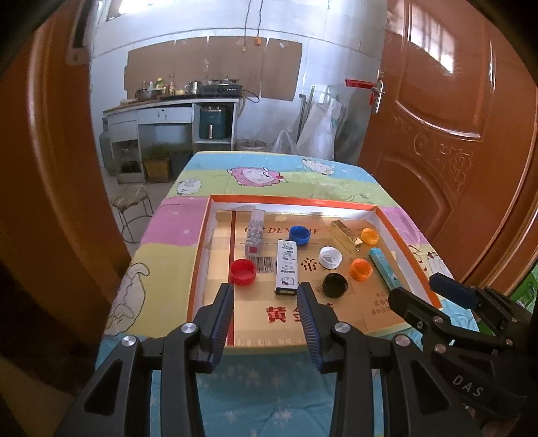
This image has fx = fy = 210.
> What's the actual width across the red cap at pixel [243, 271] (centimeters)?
3.1 cm
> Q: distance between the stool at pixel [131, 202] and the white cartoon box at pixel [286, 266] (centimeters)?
109.2 cm
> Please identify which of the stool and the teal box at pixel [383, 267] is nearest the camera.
the teal box
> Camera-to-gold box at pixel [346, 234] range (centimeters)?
29.0 cm
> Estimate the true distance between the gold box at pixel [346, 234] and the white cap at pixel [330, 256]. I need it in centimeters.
5.5 cm
